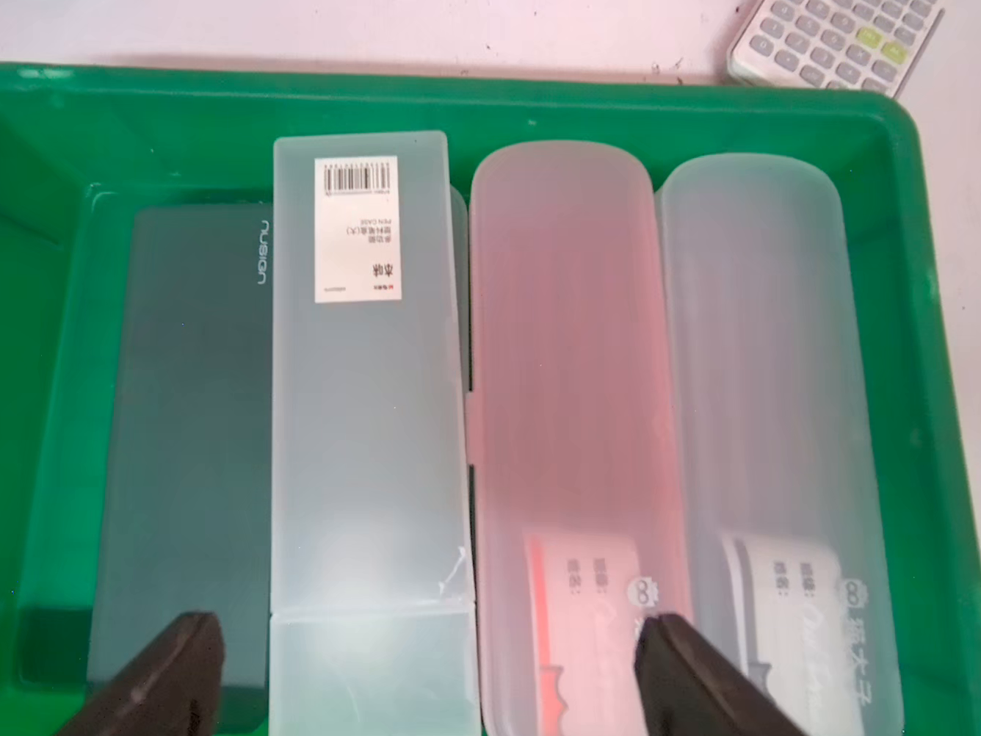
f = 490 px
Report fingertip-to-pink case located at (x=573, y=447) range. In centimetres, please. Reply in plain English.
Around 10.5 centimeters, I'd say.
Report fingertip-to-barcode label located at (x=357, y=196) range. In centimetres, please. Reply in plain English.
Around 16.1 centimeters, I'd say.
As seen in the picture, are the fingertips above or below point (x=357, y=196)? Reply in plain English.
The fingertips appear below point (x=357, y=196) in the picture.
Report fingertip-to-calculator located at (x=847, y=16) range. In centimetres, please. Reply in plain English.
Around 34.8 centimeters, I'd say.
